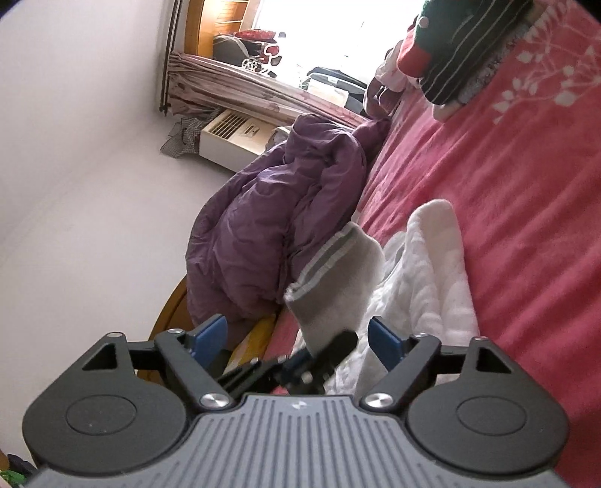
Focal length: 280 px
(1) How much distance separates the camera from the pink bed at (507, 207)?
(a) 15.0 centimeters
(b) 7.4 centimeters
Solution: a
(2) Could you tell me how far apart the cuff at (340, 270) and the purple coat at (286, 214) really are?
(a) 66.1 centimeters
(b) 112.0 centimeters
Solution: a
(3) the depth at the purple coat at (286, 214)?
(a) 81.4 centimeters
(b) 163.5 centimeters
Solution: a
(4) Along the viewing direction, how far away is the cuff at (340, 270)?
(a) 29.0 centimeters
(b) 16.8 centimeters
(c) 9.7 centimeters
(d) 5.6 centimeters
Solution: b
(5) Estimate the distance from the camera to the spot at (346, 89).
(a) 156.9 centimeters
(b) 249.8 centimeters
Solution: b
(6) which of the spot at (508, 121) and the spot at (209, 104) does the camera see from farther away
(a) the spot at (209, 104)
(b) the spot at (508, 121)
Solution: a
